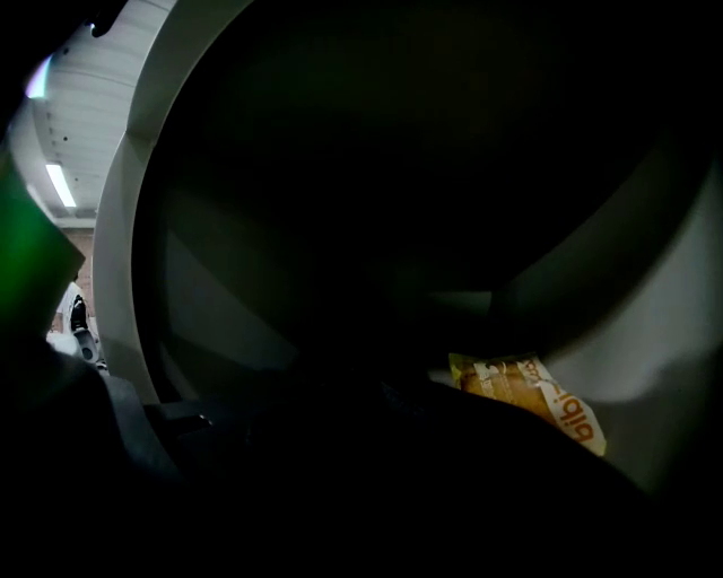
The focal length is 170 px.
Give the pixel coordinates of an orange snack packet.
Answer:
(532,397)

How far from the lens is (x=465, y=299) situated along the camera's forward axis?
0.331 meters

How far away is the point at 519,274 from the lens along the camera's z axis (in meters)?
0.201

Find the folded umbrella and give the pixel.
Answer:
(373,463)
